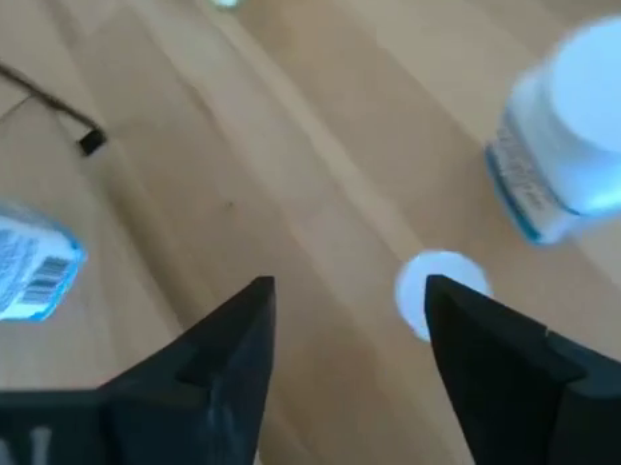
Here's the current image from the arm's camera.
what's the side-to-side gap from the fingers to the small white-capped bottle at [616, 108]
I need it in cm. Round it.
right by 7
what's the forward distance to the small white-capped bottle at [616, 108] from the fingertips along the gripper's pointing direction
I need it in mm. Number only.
14
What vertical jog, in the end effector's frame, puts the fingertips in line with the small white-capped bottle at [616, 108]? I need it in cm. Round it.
up by 4
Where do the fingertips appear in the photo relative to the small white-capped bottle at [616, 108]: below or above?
below
